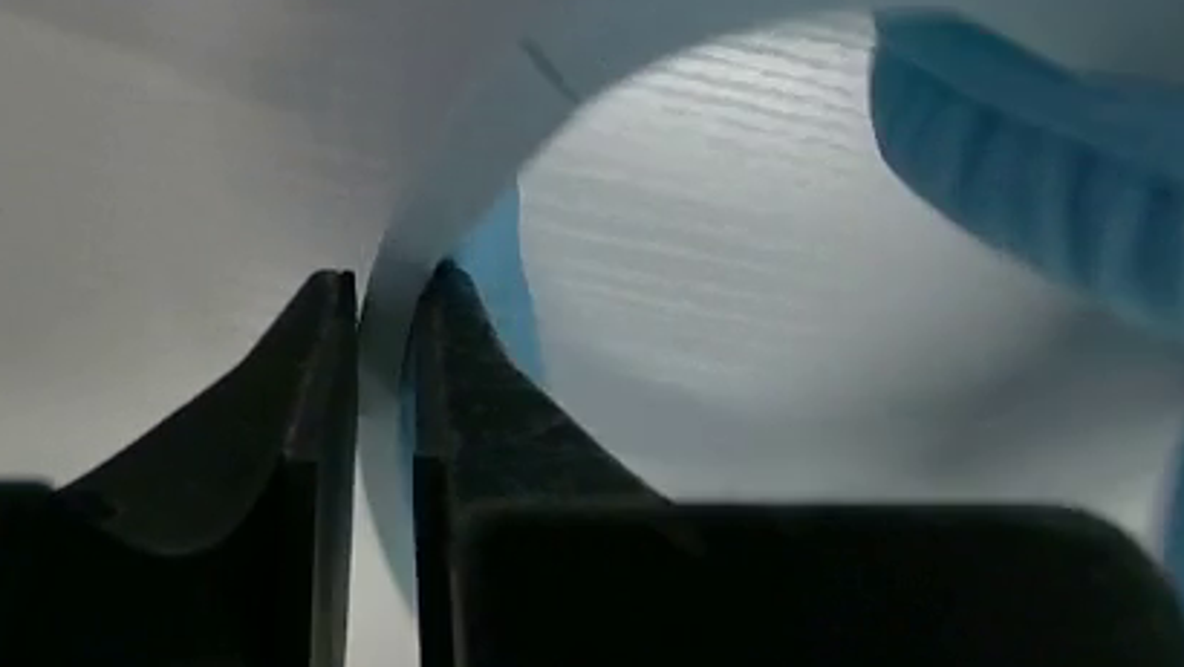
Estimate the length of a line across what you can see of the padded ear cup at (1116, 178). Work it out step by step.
True span ~ 2.9 cm
Edges: (1083, 290), (1144, 85)
Apparent span = sqrt((1144 - 1083)**2 + (290 - 85)**2) = 214 px
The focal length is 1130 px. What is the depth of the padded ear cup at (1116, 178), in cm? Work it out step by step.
Distance from the camera = focal length * true span / apparent span = 1130 * 2.9 / 214 = 15.3 cm
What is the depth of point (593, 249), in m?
0.181
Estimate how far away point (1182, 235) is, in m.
0.141
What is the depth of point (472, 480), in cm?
7.9
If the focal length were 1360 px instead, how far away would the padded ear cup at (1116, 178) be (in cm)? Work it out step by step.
Distance from the camera = focal length * true span / apparent span = 1360 * 2.9 / 214 = 18.4 cm
